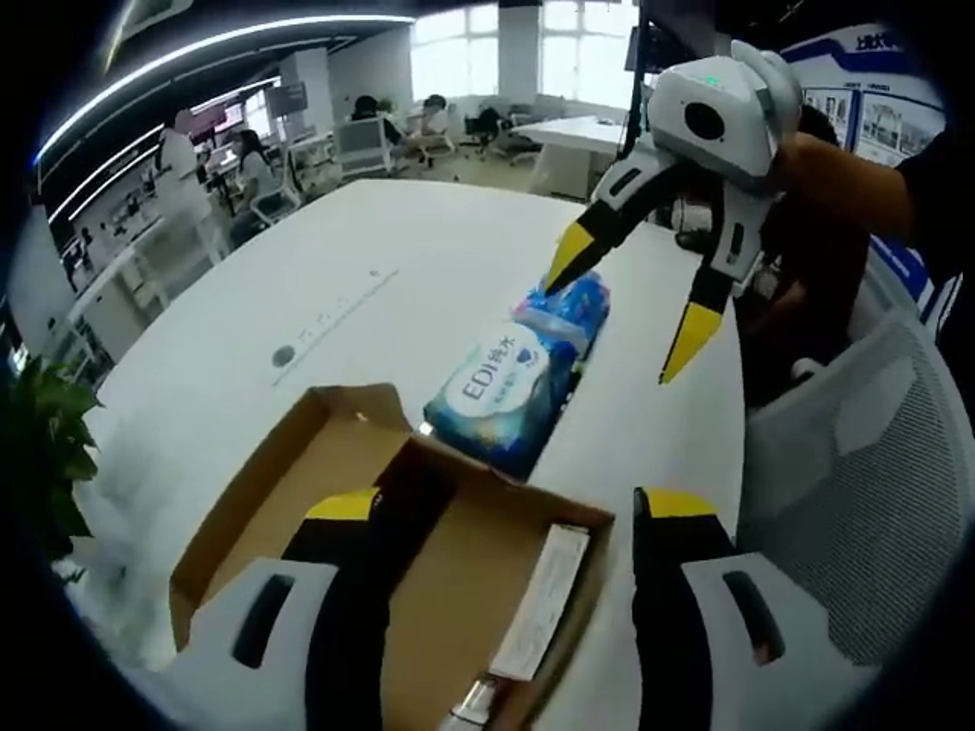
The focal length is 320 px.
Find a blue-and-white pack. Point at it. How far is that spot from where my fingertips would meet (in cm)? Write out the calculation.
Where the fingertips would meet: pixel (495, 477), depth: about 12.4 cm
Blue-and-white pack: pixel (503, 390), depth: about 27.4 cm
Forward = object depth - fingertip depth = 27.4 - 12.4 = 15.0 cm
Right of the fingertips: about 0.4 cm
Down from the fingertips: about -1.8 cm
Straight-line distance = sqrt(forward^2 + right^2 + down^2) = sqrt(15.0^2 + 0.4^2 + (-1.8)^2) = 15.1 cm
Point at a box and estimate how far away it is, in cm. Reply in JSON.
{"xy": [252, 526], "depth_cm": 20.9}
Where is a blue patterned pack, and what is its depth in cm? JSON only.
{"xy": [569, 305], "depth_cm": 35.9}
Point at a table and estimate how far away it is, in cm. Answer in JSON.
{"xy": [229, 366], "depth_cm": 36.8}
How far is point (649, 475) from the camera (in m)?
0.28
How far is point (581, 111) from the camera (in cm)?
344.3
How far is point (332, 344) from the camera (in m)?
0.40
